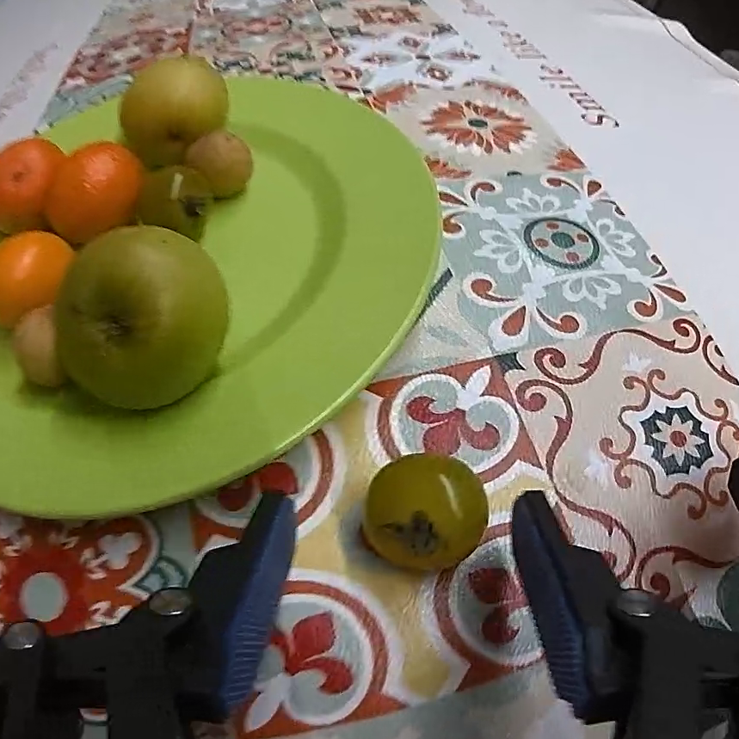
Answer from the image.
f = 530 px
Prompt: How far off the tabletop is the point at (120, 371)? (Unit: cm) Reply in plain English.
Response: Its height is 3 cm.

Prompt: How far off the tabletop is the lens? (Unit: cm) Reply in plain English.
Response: The camera is at 14 cm.

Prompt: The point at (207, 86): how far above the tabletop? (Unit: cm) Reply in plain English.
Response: Its height is 4 cm.

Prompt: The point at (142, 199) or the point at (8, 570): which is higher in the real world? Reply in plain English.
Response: The point at (142, 199) is higher.

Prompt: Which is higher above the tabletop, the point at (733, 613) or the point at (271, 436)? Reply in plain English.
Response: The point at (271, 436) is higher.

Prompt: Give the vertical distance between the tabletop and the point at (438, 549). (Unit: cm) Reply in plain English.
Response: It's 2 cm up.

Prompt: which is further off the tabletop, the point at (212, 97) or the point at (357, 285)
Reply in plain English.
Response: It's the point at (212, 97).

